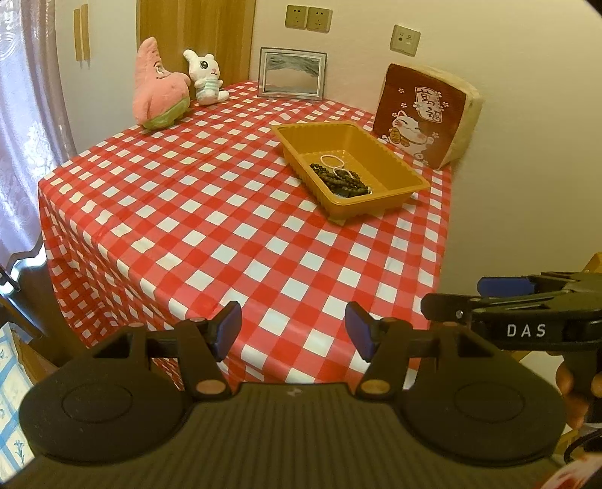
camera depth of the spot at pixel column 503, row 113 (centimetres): 63
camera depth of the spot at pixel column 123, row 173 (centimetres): 49
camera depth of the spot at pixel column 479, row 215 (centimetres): 87
